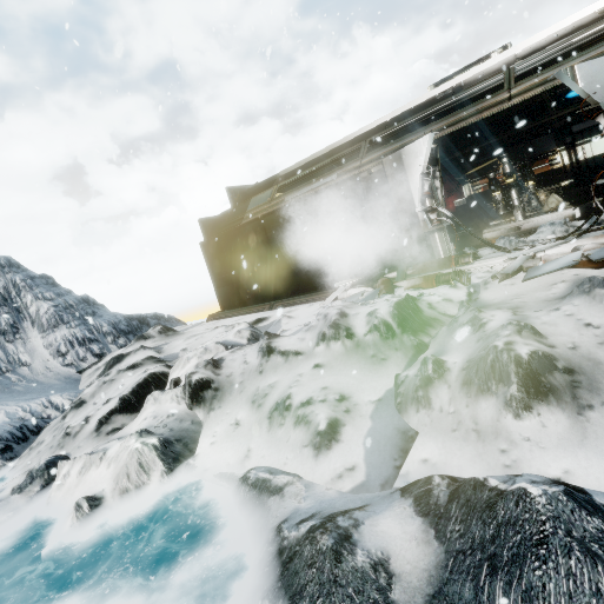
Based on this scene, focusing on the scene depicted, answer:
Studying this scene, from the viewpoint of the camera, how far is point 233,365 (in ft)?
22.1

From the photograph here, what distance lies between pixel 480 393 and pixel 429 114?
811 cm

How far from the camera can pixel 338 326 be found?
19.4ft

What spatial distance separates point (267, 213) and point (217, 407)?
7002 mm

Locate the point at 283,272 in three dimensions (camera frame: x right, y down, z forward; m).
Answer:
(-0.59, -0.96, 11.87)

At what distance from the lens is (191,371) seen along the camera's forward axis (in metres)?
6.61

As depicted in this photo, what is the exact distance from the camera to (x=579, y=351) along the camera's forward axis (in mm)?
3623

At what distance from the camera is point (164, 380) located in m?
7.70

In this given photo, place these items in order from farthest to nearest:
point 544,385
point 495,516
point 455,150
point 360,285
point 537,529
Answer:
point 455,150
point 360,285
point 544,385
point 495,516
point 537,529

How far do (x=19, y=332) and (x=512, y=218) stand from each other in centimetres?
1843

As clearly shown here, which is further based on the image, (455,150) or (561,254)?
(455,150)

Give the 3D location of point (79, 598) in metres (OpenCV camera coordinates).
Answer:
(-2.17, 2.88, 3.89)

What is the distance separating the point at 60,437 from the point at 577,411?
8320 millimetres

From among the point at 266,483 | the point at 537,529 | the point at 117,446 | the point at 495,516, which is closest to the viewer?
the point at 537,529

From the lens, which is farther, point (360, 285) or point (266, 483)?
point (360, 285)

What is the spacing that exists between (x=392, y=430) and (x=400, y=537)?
145cm

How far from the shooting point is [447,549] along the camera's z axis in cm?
260

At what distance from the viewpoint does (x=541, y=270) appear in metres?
5.78

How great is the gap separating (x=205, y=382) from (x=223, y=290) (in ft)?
26.3

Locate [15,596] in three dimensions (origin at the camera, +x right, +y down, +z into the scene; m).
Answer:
(-3.09, 3.17, 4.31)

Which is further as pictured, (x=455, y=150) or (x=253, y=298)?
(x=455, y=150)

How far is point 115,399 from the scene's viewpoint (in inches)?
298

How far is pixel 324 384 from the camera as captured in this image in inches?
206
